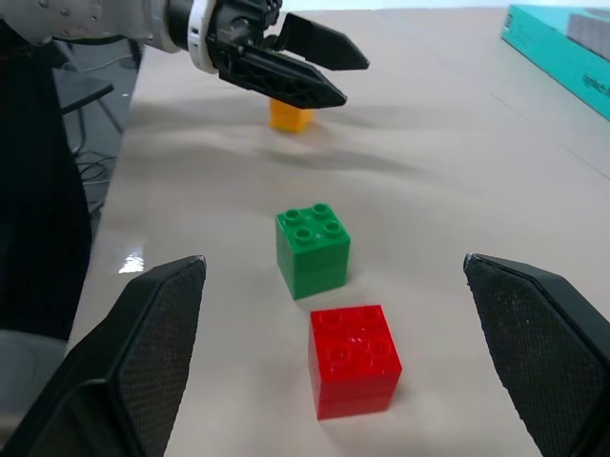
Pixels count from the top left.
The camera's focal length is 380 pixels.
Could you estimate how far the orange block seen at 291,115 is from the camera, in millimetres? Just the number.

321

Tell me the distance between the camera and the spot at 164,332. Report lengths in millimetres. Just the number.

72

How far is the spot at 509,334 from where the picture was taken, in millimetres? Just the number.

82

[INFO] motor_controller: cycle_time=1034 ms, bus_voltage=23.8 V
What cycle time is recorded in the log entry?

The recorded cycle time is 1034 ms.

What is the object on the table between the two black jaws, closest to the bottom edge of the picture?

It is a red toy building brick.

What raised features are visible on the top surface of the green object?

Four round studs

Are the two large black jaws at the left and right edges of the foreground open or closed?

Open

